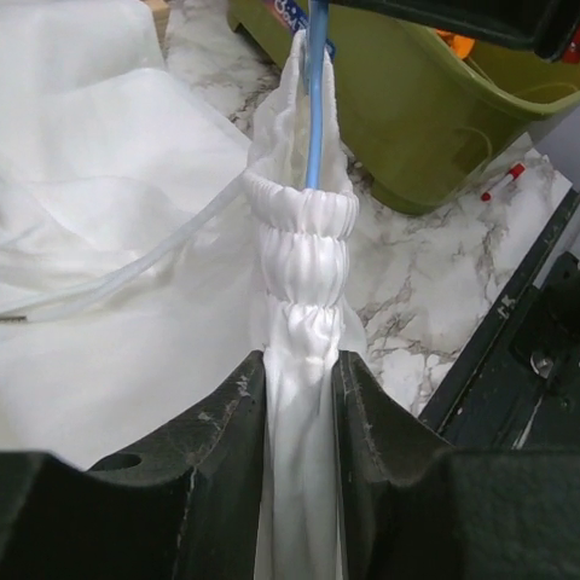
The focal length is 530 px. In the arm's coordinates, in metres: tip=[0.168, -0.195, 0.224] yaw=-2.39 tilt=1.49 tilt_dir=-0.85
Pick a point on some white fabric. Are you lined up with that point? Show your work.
White fabric: pixel (305, 216)
Spot straight below the gripper: (304, 362)
Gap right in the picture ≈ -0.013 m
Gap up in the picture ≈ 0.026 m
Picture right, in the arm's axes = (cos(yaw), sin(yaw)) = (cos(-2.39), sin(-2.39)) = (-0.731, -0.683)
Picture up, in the arm's axes = (-sin(yaw), cos(yaw)) = (0.683, -0.731)
Move = gap right × picture right + gap up × picture up = -0.013 × (-0.731, -0.683) + 0.026 × (0.683, -0.731) = (0.027, -0.010) m
New position = tip + move = (0.168, -0.195) + (0.027, -0.010) = (0.195, -0.205) m
Distance to move = √(0.027² + (-0.010)²) = 0.029 m
Lined up (within 0.02 m)? 0.029 ≥ 0.02, so no
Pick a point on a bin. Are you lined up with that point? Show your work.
Bin: pixel (436, 109)
Spot straight below the gripper: (304, 362)
Gap right in the picture ≈ 0.139 m
Gap up in the picture ≈ 0.300 m
Picture right, in the arm's axes = (cos(yaw), sin(yaw)) = (cos(-2.39), sin(-2.39)) = (-0.731, -0.683)
Picture up, in the arm's axes = (-sin(yaw), cos(yaw)) = (0.683, -0.731)
Move = gap right × picture right + gap up × picture up = 0.139 × (-0.731, -0.683) + 0.300 × (0.683, -0.731) = (0.103, -0.314) m
New position = tip + move = (0.168, -0.195) + (0.103, -0.314) = (0.271, -0.509) m
Distance to move = √(0.103² + (-0.314)²) = 0.330 m
Lined up (within 0.02 m)? 0.330 ≥ 0.02, so no
